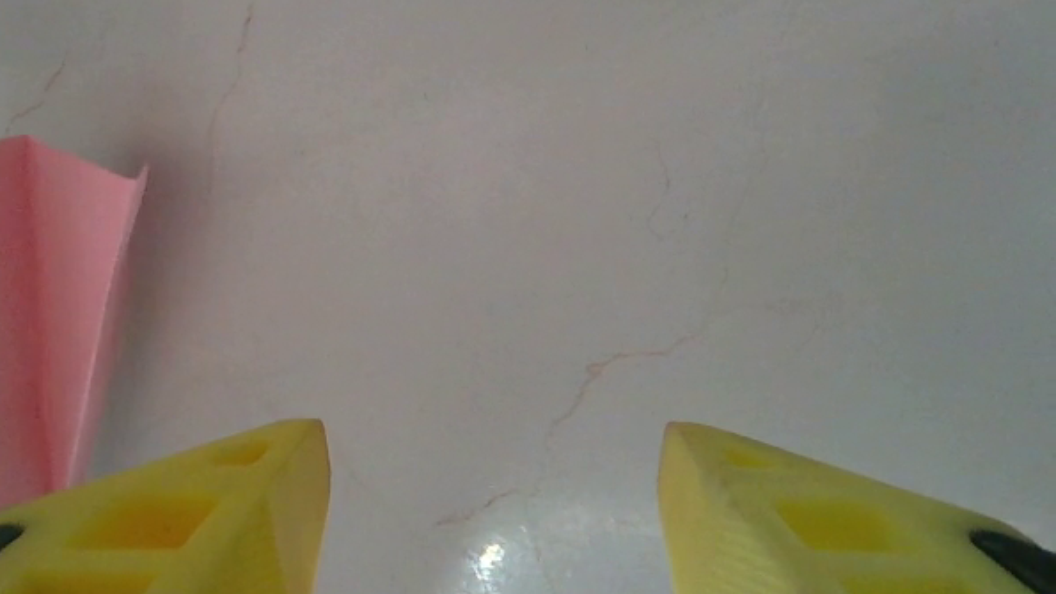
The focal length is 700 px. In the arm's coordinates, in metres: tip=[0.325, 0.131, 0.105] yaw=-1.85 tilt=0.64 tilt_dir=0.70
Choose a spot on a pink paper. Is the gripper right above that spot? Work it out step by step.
Pink paper: at (23, 224)
Spot straight below the gripper: (690, 302)
Error right in the image ≈ -0.265 m
Error up in the image ≈ 0.000 m
Image right, in the arm's axes = (cos(yaw), sin(yaw)) = (cos(-1.85), sin(-1.85)) = (-0.276, -0.961)
Image up, in the arm's axes = (-sin(yaw), cos(yaw)) = (0.961, -0.276)
Move = error right × image right + error up × image up = -0.265 × (-0.276, -0.961) + 0.000 × (0.961, -0.276) = (0.073, 0.255) m
New position = tip + move = (0.325, 0.131) + (0.073, 0.255) = (0.398, 0.386) m
Distance to move = √(0.073² + 0.255²) = 0.265 m
Lined up (within 0.02 m)? 0.265 ≥ 0.02, so no
